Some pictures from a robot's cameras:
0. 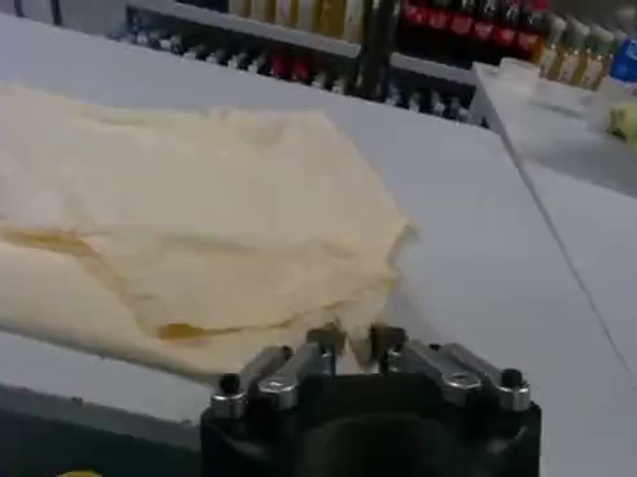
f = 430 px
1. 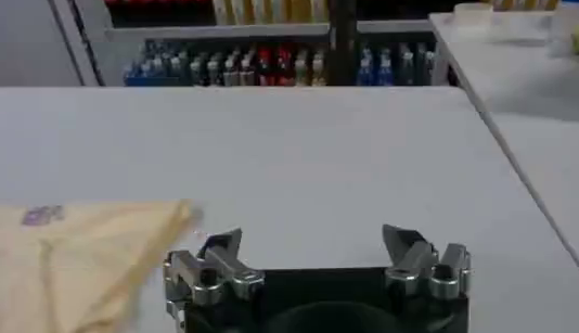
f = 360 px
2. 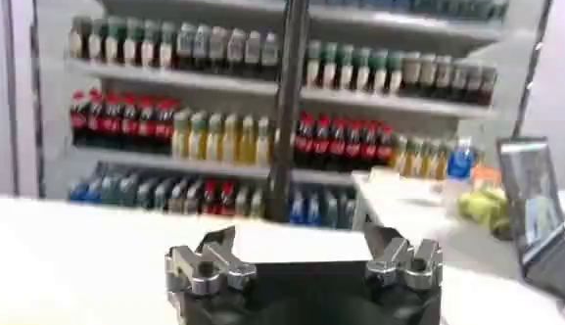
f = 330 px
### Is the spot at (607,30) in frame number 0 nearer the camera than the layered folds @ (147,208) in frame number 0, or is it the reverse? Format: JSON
{"result": "layered folds @ (147,208) in frame number 0"}

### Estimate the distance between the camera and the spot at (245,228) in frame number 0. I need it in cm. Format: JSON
{"result_cm": 35.8}

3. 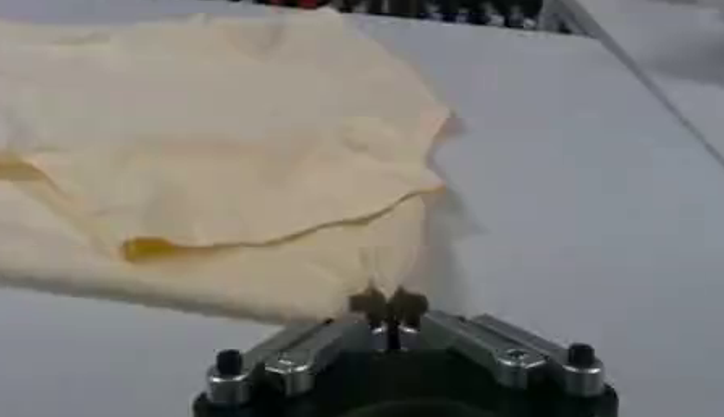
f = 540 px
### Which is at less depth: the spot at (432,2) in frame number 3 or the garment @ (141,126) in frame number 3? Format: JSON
{"result": "garment @ (141,126) in frame number 3"}

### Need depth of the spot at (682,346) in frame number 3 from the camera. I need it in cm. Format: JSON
{"result_cm": 22.6}

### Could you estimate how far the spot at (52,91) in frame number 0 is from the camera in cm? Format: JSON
{"result_cm": 51.5}

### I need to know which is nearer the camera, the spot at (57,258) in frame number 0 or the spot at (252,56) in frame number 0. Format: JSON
{"result": "spot at (57,258) in frame number 0"}

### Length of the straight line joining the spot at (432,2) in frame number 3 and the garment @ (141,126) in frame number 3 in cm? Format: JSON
{"result_cm": 122.4}

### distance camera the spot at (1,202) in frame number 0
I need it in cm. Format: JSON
{"result_cm": 33.6}

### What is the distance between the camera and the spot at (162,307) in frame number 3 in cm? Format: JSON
{"result_cm": 23.0}

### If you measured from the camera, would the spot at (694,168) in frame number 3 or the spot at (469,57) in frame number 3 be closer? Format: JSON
{"result": "spot at (694,168) in frame number 3"}

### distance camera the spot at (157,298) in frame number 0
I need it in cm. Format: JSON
{"result_cm": 28.0}

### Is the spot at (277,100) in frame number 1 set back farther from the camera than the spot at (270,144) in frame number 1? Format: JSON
{"result": true}

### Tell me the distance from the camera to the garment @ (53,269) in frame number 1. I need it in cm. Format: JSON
{"result_cm": 34.3}

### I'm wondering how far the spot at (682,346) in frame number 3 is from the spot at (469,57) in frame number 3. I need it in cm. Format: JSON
{"result_cm": 35.0}

